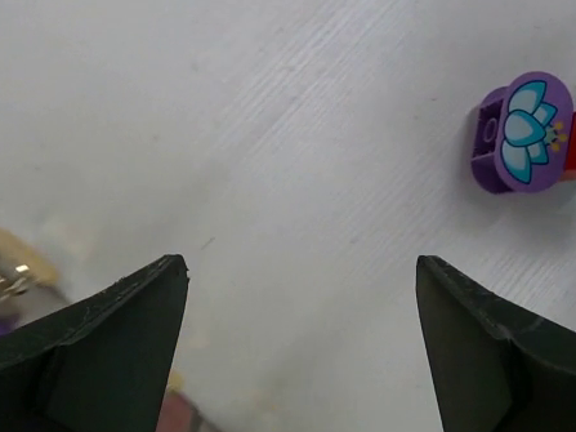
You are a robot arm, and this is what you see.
Q: How far away from the viewer does the point at (12, 405) sit?
A) 17 mm
B) 70 mm
C) 34 mm
D) 8 mm
A: B
Q: Give the depth of the point at (121, 187) relative to the camera.
A) 840 mm
B) 279 mm
C) 1458 mm
D) 484 mm
A: B
Q: Is it the point at (516, 372) or the point at (266, 384) that's closer to the camera?
A) the point at (266, 384)
B) the point at (516, 372)
A: B
Q: Range to the point at (335, 234)?
A) 287 mm
B) 164 mm
A: A
